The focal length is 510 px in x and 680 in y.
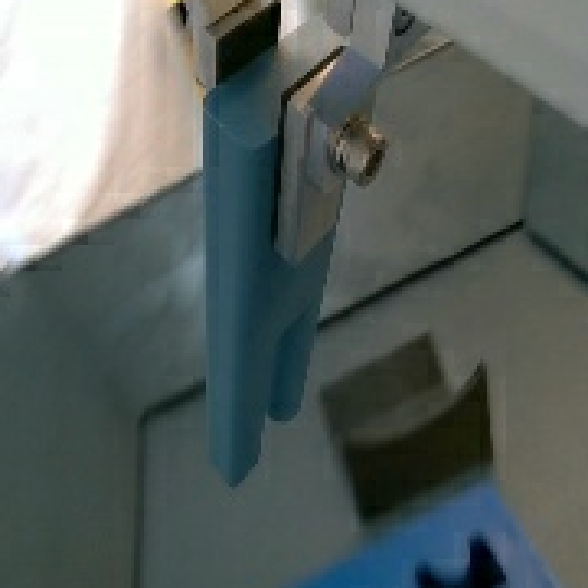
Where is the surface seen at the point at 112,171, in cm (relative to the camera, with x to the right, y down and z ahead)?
(-26.1, -13.3, 71.4)

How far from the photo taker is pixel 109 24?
0.655m

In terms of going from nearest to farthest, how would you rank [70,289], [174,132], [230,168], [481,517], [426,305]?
[230,168] < [481,517] < [426,305] < [70,289] < [174,132]

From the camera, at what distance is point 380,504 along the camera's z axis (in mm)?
437

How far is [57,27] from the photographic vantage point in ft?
2.102

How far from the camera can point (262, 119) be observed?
0.116 metres

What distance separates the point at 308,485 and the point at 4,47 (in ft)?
1.867

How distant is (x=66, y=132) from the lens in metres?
0.681

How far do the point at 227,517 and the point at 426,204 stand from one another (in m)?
0.377

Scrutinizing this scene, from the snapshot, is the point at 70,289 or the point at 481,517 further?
the point at 70,289

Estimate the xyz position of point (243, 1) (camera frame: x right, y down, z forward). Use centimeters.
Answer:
(-1.2, -5.2, 12.0)

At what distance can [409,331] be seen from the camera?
588 mm

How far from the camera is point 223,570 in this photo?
447mm

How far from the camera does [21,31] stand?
634 mm

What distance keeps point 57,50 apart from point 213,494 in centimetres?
48.0

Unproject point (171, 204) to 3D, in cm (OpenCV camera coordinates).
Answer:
(-16.3, -9.0, 66.9)

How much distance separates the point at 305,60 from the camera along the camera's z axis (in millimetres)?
125

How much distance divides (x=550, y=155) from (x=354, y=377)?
334 millimetres

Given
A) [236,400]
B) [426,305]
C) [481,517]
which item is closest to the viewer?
[236,400]

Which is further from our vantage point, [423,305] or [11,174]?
[11,174]

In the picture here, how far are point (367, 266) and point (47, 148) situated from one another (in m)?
0.453

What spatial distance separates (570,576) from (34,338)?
0.550m

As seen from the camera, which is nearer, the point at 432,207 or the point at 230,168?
the point at 230,168
